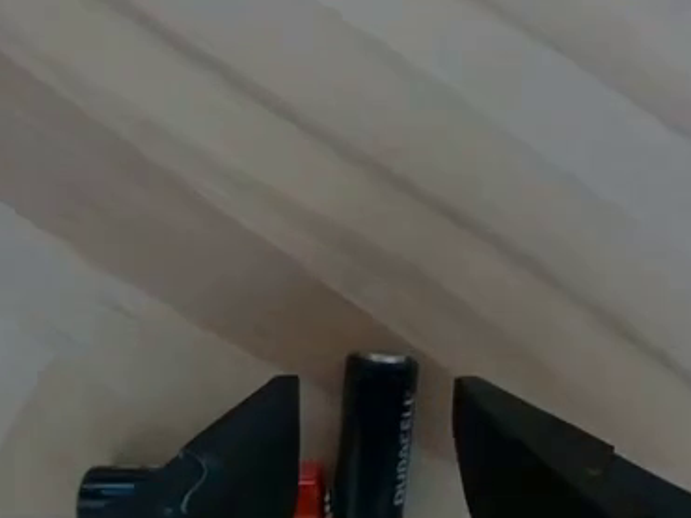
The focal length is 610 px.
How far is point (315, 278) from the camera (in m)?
0.12
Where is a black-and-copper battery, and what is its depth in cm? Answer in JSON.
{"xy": [375, 464], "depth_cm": 11.3}
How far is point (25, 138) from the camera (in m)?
0.13
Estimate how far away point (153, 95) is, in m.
0.13
